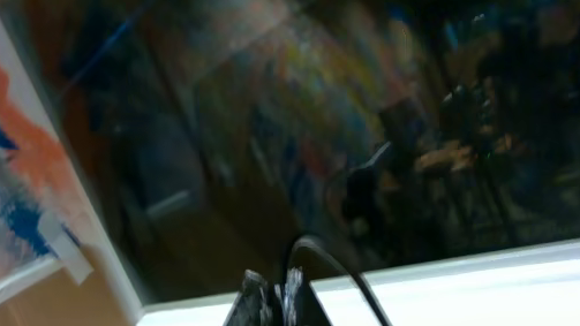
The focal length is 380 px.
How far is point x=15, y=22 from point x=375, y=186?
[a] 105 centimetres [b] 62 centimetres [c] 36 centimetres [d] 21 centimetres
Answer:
[a]
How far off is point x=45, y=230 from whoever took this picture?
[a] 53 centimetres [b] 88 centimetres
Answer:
[b]
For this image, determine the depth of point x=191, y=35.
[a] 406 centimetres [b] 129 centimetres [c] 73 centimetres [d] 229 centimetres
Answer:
[c]
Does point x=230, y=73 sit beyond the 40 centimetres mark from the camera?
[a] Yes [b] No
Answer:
[a]
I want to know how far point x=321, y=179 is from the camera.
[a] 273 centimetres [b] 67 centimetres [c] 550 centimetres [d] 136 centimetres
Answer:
[b]
